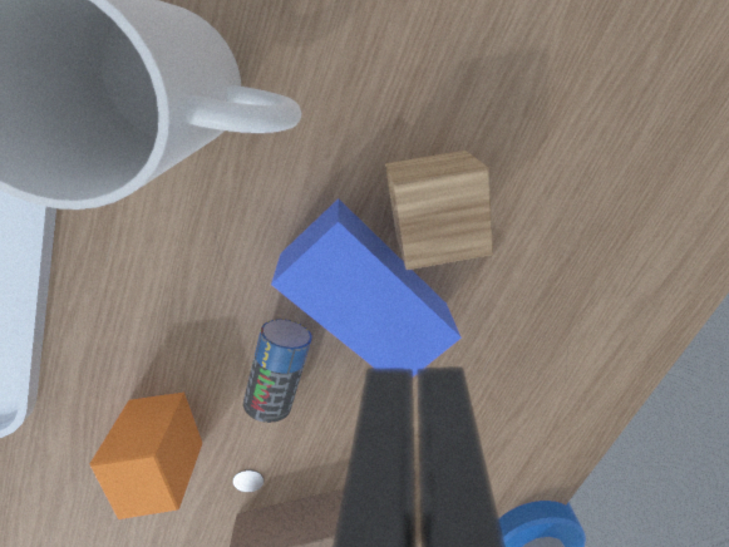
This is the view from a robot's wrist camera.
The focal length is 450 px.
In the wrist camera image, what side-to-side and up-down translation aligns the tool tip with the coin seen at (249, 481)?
About 127 millimetres left and 257 millimetres down.
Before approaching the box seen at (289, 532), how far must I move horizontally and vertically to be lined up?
The offset is 92 millimetres left and 285 millimetres down.
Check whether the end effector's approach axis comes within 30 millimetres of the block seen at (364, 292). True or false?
false
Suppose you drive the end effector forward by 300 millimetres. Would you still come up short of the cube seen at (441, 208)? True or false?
false
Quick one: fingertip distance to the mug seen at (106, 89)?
My estimate: 243 millimetres.
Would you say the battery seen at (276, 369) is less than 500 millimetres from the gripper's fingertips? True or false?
true
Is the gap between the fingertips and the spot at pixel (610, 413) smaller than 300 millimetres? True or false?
false
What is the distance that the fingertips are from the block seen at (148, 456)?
Distance is 256 millimetres.
